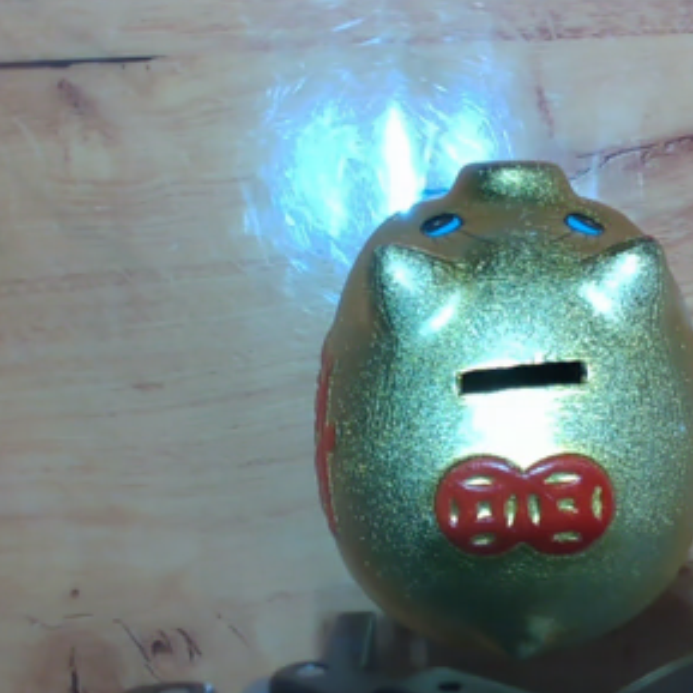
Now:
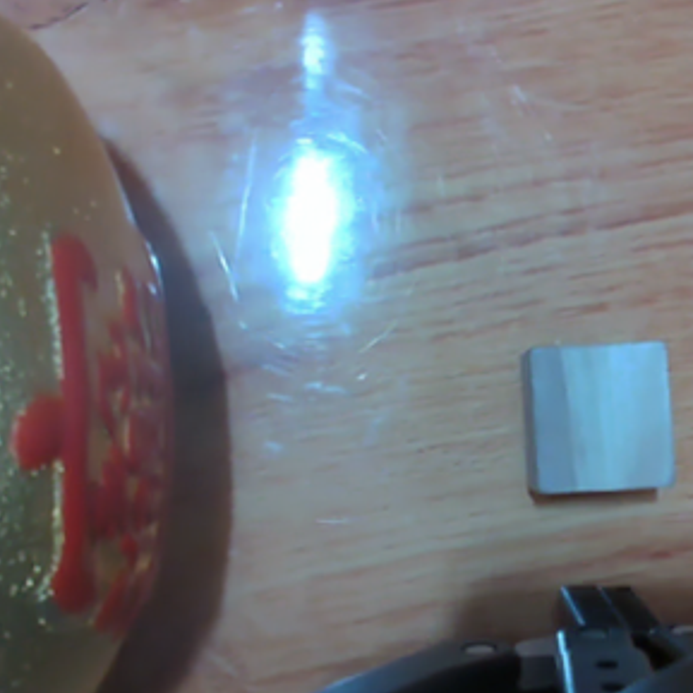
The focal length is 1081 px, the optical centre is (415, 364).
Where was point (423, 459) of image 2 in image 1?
out of view
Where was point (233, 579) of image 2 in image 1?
hidden
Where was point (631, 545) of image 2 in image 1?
out of view
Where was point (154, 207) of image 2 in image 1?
hidden
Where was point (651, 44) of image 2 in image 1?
out of view
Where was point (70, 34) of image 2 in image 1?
[582, 187]
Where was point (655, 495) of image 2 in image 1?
out of view
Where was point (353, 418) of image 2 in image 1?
out of view
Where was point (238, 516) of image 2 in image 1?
hidden
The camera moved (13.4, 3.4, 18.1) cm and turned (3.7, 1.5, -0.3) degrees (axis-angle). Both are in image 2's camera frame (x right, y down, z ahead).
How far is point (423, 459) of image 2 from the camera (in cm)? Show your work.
Match in image 1: out of view, so can't triangulate
Depth ≈ 24.9 cm
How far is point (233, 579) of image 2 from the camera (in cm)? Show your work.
Match in image 1: hidden, so can't triangulate
Depth ≈ 24.7 cm
